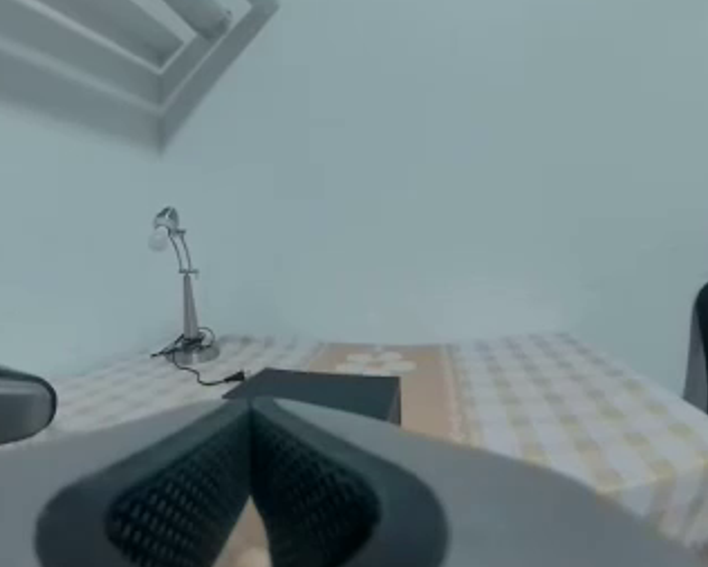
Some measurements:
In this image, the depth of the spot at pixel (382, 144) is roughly 91.4 cm.
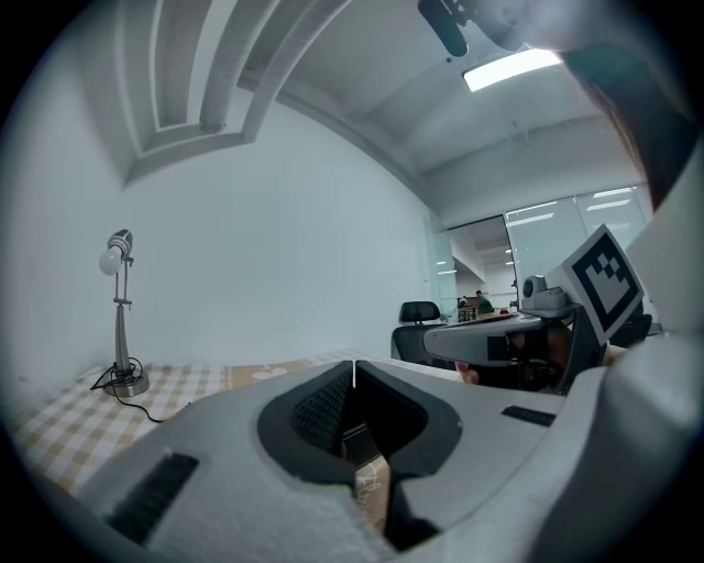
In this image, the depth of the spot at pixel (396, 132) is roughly 193.9 cm.
